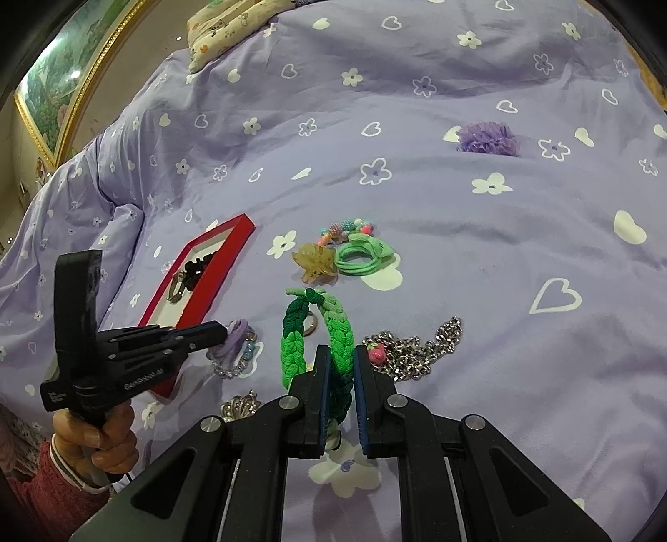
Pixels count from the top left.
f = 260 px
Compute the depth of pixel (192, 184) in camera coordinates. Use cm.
about 55.5 centimetres
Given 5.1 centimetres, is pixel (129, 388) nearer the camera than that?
no
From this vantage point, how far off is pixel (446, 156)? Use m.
about 0.249 metres
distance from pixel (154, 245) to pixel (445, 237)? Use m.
about 0.752 metres
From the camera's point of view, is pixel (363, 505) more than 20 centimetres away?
no
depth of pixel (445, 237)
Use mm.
about 199 millimetres
